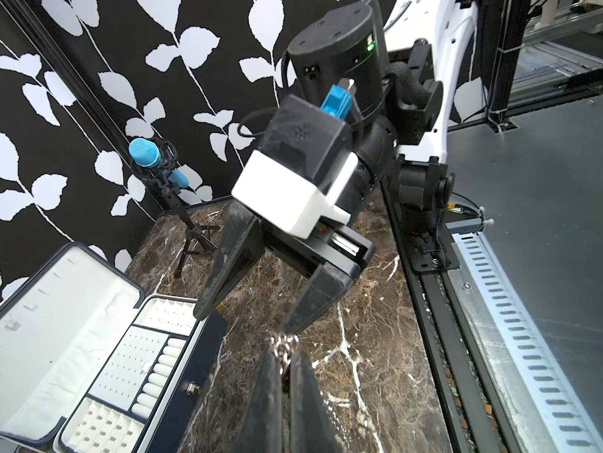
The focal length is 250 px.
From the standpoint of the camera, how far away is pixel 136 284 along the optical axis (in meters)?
0.489

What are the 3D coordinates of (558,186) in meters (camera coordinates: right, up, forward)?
(0.465, 0.068, 0.489)

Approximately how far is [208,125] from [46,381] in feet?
2.038

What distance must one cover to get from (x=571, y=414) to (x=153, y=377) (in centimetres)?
52.3

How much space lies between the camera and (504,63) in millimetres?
581

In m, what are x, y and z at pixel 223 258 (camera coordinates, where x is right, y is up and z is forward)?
(-0.054, -0.021, 0.173)

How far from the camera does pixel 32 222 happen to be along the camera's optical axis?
20.18 inches

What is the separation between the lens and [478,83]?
634 millimetres

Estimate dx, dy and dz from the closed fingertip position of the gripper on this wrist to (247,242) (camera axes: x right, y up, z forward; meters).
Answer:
(-0.033, 0.038, 0.082)

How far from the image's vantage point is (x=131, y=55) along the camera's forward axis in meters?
0.604

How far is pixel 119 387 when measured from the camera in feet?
1.247

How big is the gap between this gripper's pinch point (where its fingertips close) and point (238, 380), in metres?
0.378

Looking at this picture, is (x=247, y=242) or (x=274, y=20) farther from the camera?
(x=274, y=20)

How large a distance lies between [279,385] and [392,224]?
19.69 inches

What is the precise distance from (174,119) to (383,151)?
703mm

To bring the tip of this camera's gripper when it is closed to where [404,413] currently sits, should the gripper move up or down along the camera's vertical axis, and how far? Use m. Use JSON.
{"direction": "down", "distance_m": 0.171}

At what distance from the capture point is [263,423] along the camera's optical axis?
0.063 meters

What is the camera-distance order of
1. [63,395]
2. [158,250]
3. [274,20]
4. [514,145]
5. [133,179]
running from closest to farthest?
[63,395]
[274,20]
[514,145]
[158,250]
[133,179]

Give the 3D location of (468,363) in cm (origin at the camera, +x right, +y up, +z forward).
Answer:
(21.8, -16.9, 35.3)

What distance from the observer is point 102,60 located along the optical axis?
61.2 cm

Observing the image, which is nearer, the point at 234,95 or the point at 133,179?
the point at 234,95

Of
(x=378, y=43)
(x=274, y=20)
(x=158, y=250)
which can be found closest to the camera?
(x=378, y=43)

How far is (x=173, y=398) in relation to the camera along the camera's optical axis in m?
0.368

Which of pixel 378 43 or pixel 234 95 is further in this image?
pixel 234 95

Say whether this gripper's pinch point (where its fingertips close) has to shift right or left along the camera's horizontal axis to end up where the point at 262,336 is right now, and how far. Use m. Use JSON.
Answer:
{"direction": "left", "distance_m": 0.064}

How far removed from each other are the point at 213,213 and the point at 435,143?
0.605 m

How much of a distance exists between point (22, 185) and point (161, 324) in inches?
16.92
